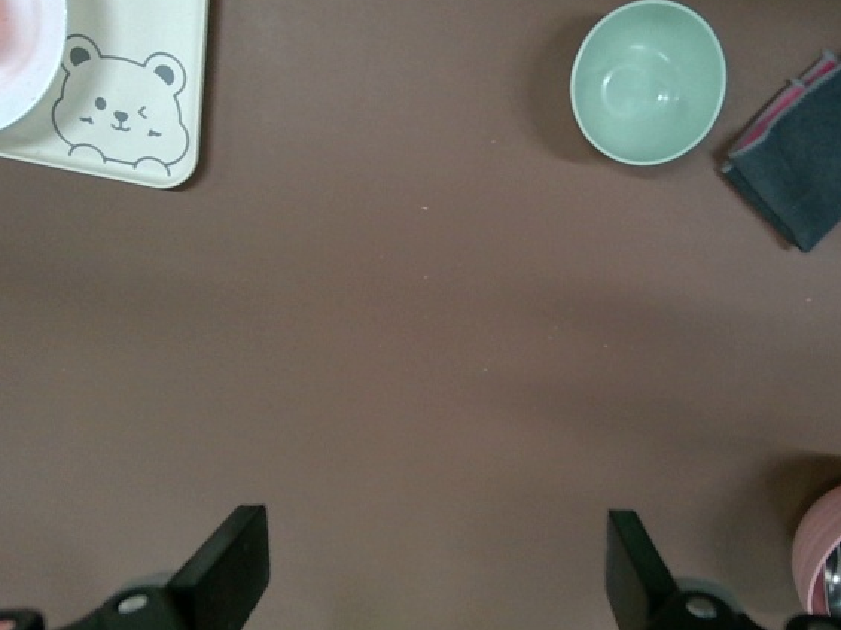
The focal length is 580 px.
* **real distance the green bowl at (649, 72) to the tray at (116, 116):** 45.9 centimeters.
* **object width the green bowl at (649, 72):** 12.0 centimeters.
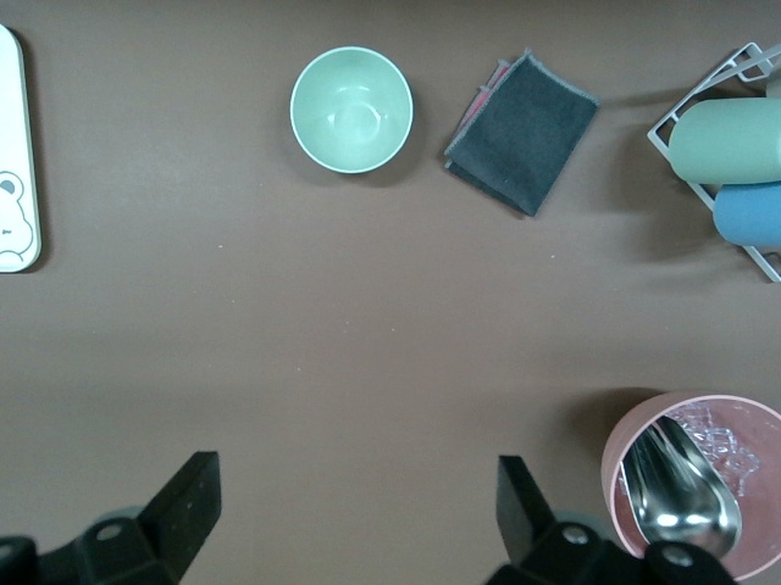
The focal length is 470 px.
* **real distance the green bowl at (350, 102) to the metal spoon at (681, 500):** 54.0 centimeters.
